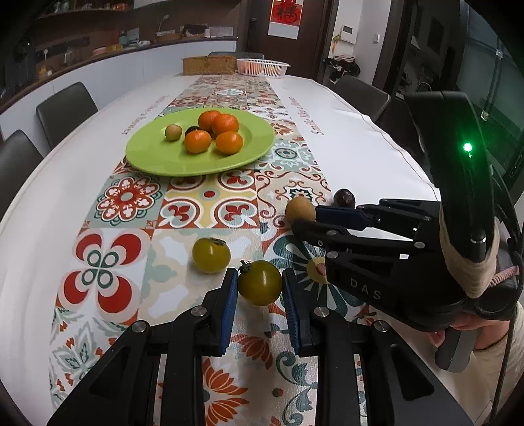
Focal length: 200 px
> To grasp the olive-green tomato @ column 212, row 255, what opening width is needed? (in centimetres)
About 2.8 centimetres
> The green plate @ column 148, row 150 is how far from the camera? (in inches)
About 9.4 inches
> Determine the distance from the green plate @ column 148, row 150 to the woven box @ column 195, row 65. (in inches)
About 32.5 inches
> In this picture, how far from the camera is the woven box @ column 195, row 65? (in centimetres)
About 71.7 centimetres
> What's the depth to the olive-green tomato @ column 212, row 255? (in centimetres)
About 13.7 centimetres
